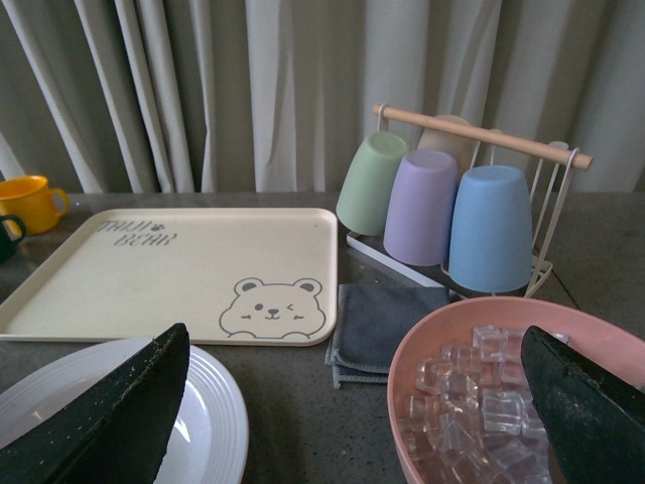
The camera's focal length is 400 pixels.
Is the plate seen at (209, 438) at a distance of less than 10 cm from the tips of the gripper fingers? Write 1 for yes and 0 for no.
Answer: 0
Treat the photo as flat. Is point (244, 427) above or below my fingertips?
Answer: below
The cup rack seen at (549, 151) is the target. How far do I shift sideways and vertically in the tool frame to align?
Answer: right 20.0 cm; down 3.9 cm
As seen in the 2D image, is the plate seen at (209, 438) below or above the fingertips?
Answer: below
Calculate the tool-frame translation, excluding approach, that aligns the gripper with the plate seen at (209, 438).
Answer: left 9.3 cm; down 20.3 cm
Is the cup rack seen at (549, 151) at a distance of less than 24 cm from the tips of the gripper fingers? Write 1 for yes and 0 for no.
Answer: 0
